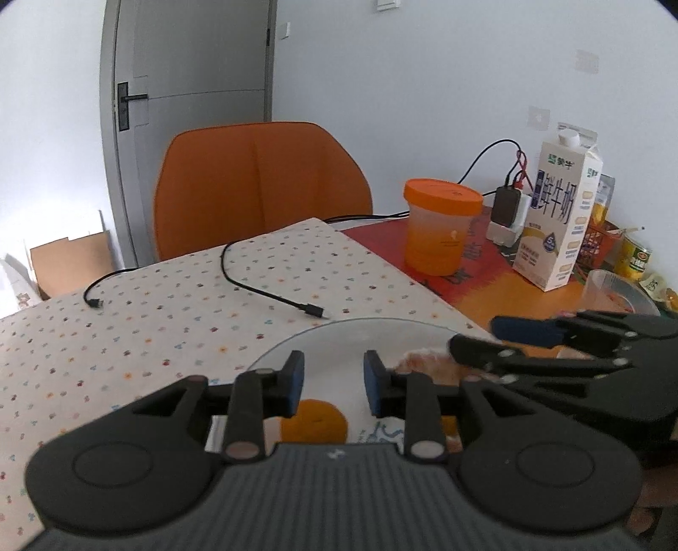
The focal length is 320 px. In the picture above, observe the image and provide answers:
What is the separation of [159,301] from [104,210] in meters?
1.329

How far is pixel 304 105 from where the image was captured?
1243 mm

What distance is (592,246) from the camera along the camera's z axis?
44.2cm

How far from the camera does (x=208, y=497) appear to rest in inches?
1.70

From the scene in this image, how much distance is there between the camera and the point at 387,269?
0.383 m

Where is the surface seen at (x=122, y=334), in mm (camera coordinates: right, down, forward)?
(-211, 50, 257)

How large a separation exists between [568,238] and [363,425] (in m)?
0.350

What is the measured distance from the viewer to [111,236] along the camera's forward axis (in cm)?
126.0

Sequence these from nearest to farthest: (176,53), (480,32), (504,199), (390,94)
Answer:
1. (504,199)
2. (480,32)
3. (390,94)
4. (176,53)

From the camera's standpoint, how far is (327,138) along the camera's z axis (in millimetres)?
672

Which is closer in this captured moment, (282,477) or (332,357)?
(282,477)

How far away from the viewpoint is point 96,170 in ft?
3.551

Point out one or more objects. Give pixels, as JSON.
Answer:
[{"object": "glass plate", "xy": [339, 329]}]

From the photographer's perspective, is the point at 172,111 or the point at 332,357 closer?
the point at 332,357

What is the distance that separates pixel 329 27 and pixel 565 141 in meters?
1.113

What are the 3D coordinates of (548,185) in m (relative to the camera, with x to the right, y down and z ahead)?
(0.278, -0.128, 0.330)

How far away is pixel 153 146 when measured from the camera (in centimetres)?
120.0

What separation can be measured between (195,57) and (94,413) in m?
1.566
